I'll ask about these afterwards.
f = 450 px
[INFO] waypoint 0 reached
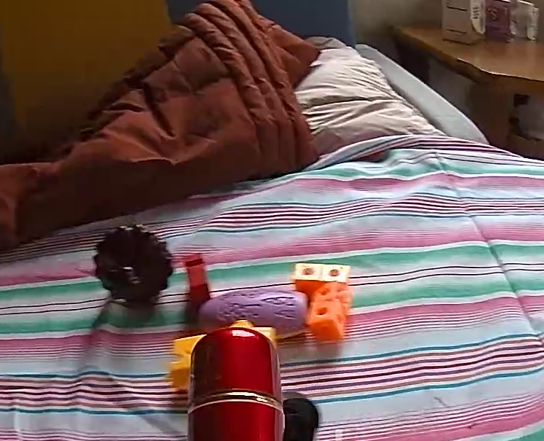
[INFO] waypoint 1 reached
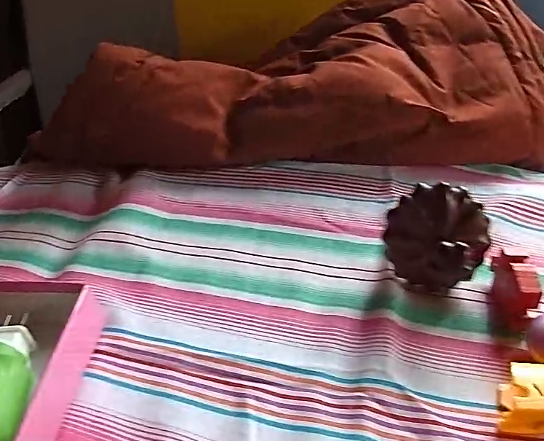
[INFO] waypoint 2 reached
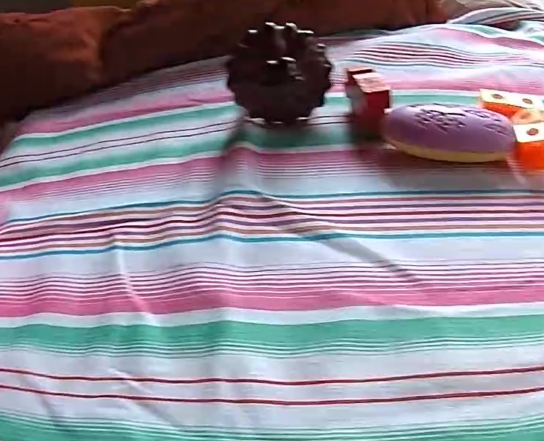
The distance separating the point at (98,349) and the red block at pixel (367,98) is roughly 0.188m.
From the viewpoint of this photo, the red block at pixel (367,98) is 0.243m away.
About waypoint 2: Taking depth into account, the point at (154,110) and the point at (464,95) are 0.219m apart.
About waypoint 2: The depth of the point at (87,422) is 0.142m.
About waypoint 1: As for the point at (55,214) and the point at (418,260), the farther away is the point at (55,214).
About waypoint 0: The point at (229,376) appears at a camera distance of 0.110m.
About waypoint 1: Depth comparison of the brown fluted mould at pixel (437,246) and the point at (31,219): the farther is the point at (31,219).
